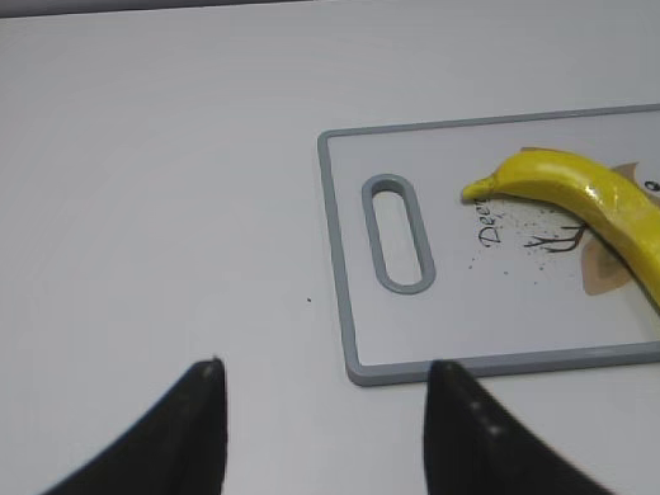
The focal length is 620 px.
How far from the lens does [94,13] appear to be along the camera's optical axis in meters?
0.671

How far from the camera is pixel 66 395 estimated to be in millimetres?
378

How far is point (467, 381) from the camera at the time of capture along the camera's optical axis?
11.2 cm

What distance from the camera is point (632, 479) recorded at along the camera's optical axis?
336 mm

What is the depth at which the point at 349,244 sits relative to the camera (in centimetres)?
44.4

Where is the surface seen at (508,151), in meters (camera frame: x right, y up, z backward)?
(0.142, 0.076, -0.500)

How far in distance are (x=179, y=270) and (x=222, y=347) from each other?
0.072m

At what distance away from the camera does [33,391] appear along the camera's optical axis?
380 millimetres

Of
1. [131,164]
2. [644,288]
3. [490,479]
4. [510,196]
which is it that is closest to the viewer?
[490,479]

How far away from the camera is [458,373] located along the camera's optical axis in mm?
118

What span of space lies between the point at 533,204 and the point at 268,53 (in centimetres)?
30.0

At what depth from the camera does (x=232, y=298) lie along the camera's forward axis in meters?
0.420

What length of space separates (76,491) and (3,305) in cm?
39.7

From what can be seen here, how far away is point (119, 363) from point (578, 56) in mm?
480

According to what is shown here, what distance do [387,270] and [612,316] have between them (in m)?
0.142

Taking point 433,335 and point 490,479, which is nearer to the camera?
point 490,479

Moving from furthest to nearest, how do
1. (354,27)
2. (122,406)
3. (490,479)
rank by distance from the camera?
(354,27)
(122,406)
(490,479)

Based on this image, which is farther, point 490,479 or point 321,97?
point 321,97

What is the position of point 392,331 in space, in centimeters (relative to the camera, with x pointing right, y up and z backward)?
(4.0, -5.3, -39.5)

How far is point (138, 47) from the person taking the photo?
24.48 inches

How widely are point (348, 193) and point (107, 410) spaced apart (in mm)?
228

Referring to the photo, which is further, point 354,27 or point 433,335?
point 354,27

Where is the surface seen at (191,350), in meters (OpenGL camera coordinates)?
(-0.088, -0.066, -0.395)
